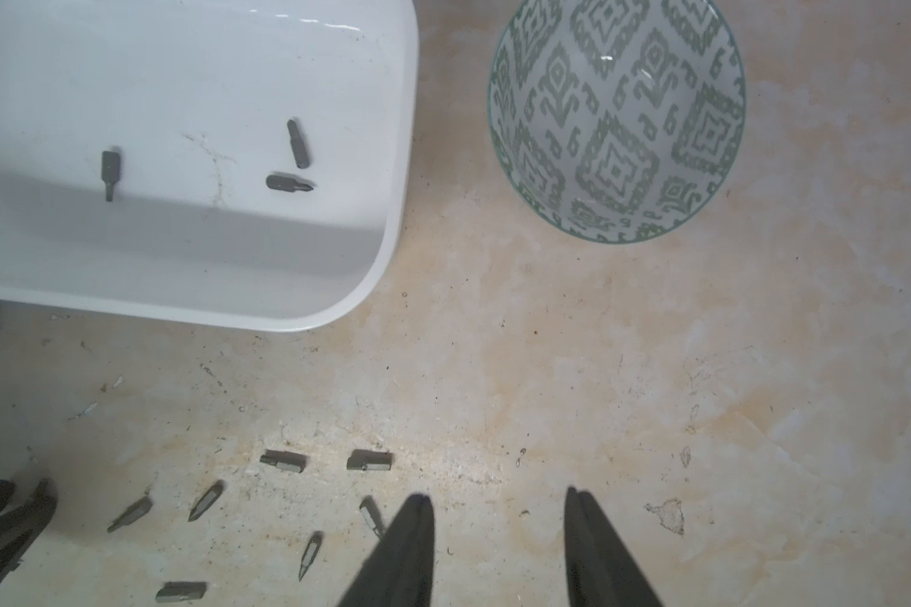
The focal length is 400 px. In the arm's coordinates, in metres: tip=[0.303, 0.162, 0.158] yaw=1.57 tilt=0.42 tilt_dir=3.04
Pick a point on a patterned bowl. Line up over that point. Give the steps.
Patterned bowl: pixel (618, 93)
Where the gripper would land: (501, 346)
Gap right in the picture ≈ 0.065 m
Gap up in the picture ≈ 0.136 m
Picture right, in the arm's axes = (cos(yaw), sin(yaw)) = (cos(1.57), sin(1.57)) = (0.001, 1.000)
Picture up, in the arm's axes = (-sin(yaw), cos(yaw)) = (-1.000, 0.001)
Move = gap right × picture right + gap up × picture up = 0.065 × (0.001, 1.000) + 0.136 × (-1.000, 0.001) = (-0.136, 0.065) m
Target = tip + move = (0.303, 0.162) + (-0.136, 0.065) = (0.167, 0.227) m
Distance to move = √((-0.136)² + 0.065²) = 0.151 m
Already lined up (within 0.02 m)? 0.151 ≥ 0.02, so no
